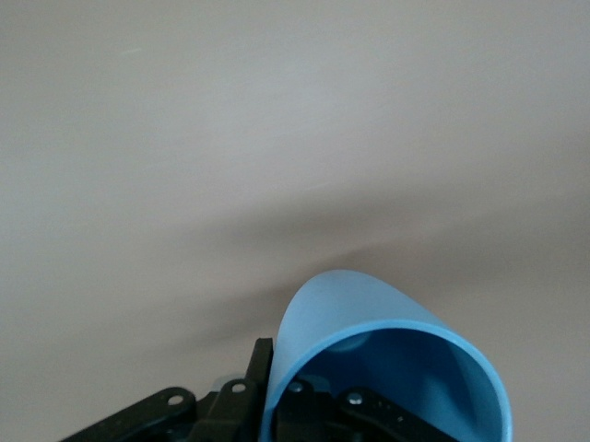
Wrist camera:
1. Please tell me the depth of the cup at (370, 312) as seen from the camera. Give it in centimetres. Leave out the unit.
12.7
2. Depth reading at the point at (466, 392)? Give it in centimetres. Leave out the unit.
14.3
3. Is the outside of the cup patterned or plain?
Plain, with no visible pattern.
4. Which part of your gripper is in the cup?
One of my black gripper fingers is inside the cup.
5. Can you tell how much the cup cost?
No, I can't tell its price.
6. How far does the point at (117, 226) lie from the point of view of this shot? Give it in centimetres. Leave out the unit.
28.3
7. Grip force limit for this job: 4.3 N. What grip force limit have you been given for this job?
My grip force limit for this job is 4.3 N.
